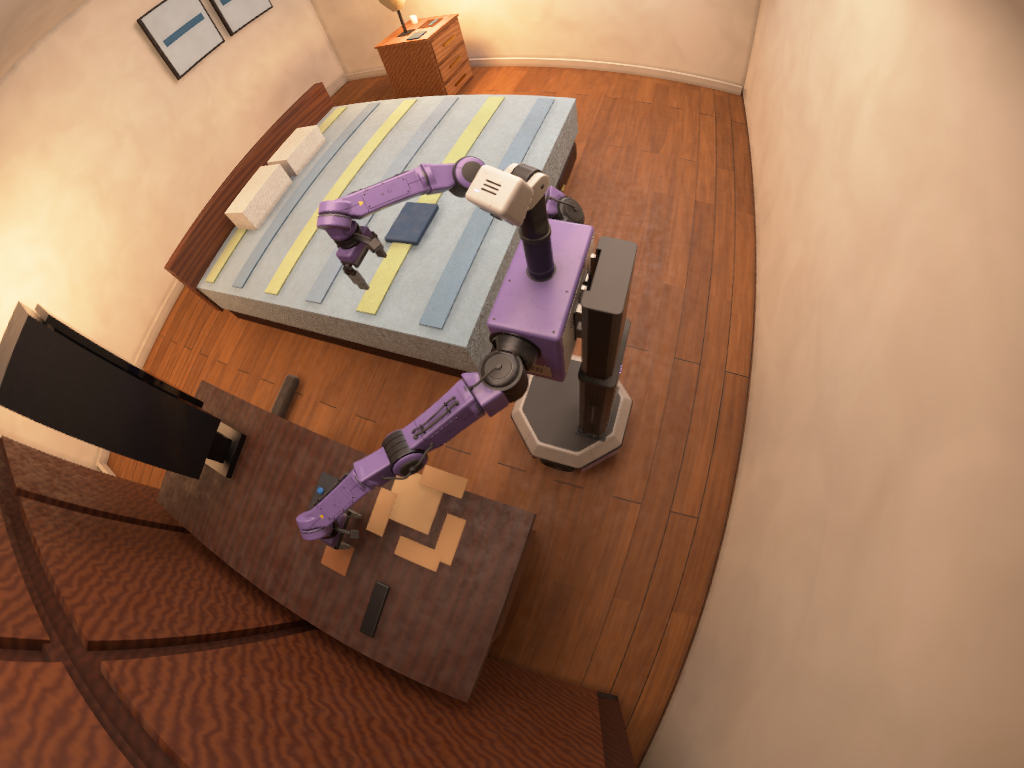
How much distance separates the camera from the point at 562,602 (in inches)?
65.37

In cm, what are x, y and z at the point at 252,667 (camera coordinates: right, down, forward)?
(-66.1, 72.2, 73.6)

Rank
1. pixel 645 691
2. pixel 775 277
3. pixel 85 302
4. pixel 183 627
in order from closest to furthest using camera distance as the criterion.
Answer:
pixel 183 627 < pixel 645 691 < pixel 775 277 < pixel 85 302

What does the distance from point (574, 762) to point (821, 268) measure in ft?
5.911

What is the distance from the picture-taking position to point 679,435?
185.5cm

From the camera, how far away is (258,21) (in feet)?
8.077

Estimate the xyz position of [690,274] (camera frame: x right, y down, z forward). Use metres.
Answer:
(1.020, -0.626, 2.165)

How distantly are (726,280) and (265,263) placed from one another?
2.657 meters

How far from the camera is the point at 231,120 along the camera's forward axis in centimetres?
281.7

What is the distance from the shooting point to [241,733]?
18.76 inches

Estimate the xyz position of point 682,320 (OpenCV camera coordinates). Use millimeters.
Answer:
(910, -339, 2069)

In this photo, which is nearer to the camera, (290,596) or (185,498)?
(290,596)

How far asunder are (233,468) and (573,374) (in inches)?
57.04

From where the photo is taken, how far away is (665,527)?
171.1 cm

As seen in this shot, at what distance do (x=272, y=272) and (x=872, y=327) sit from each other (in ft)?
8.620

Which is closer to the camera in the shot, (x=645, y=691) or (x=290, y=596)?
(x=290, y=596)

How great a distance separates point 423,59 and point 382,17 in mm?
1381

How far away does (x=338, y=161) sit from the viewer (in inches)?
90.17

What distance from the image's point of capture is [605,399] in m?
1.238

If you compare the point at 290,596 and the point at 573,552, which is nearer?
the point at 290,596

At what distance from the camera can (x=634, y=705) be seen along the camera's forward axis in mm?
1417

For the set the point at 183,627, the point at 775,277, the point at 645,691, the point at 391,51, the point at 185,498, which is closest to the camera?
the point at 183,627

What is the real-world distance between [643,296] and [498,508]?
152.3 cm
